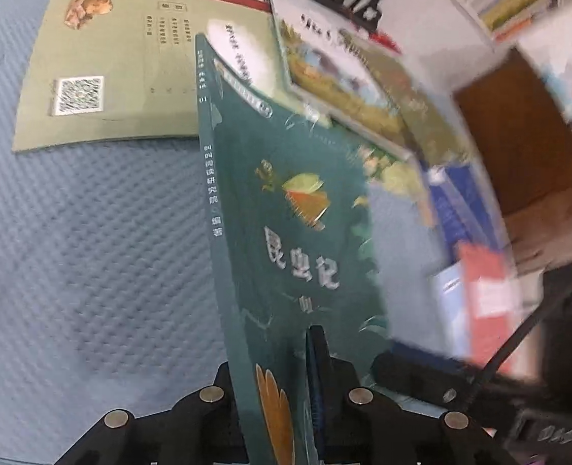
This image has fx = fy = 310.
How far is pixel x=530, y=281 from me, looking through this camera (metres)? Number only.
1.254

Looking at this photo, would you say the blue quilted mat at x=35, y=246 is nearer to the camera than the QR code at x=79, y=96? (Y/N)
Y.

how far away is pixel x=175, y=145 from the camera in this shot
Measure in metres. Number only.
0.170

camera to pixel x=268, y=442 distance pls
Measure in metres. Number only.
0.064

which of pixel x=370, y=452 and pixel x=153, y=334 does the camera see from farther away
pixel x=153, y=334

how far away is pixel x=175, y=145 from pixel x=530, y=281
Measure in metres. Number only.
1.754

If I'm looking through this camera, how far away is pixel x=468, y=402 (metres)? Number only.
0.111

